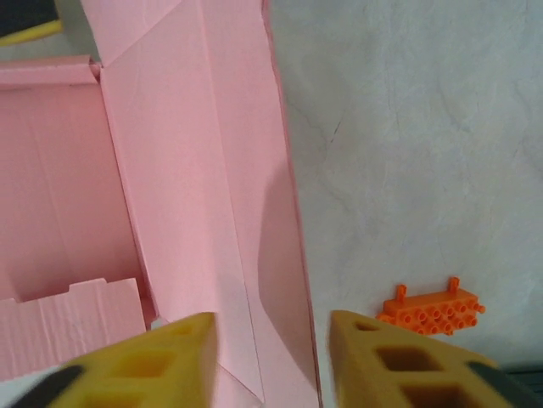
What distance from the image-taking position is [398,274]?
0.31m

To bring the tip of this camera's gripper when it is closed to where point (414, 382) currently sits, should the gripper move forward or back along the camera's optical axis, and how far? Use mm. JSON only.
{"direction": "back", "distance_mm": 35}

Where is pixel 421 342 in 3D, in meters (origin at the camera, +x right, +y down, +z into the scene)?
(0.033, 0.029, 0.071)

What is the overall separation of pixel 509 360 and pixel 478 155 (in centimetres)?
24.9

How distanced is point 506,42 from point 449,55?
0.07m

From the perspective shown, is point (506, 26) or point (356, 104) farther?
point (506, 26)

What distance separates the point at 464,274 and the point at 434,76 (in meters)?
0.20

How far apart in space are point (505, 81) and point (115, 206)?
357 millimetres

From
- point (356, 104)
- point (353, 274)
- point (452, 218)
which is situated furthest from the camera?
point (452, 218)

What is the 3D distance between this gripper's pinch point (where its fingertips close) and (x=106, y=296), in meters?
0.14

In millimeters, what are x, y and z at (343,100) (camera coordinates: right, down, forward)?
(59, -82, 260)

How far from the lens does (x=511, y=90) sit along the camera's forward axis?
315mm

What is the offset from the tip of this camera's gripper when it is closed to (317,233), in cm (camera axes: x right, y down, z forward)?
(3.9, -1.2, 18.0)

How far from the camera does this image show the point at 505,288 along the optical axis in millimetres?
359

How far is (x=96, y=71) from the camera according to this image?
0.20 metres

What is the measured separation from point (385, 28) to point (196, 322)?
0.27 metres

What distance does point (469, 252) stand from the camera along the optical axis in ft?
1.09

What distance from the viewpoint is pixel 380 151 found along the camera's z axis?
0.28 metres

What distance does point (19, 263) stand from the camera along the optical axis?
8.12 inches

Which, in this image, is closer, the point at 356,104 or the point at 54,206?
the point at 54,206

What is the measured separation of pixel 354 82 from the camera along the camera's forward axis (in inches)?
10.27

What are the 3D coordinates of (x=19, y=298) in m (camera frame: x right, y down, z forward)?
(-0.157, 0.059, 0.209)

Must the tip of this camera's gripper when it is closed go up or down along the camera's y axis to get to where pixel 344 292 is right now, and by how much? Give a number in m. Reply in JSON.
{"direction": "down", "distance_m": 0.041}

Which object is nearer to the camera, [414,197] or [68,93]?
[68,93]

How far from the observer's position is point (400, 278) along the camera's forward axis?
1.012 feet

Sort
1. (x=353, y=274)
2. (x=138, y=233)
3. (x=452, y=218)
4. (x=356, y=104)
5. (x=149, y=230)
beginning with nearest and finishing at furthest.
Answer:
(x=149, y=230) < (x=138, y=233) < (x=356, y=104) < (x=353, y=274) < (x=452, y=218)

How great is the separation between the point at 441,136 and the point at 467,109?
0.123 feet
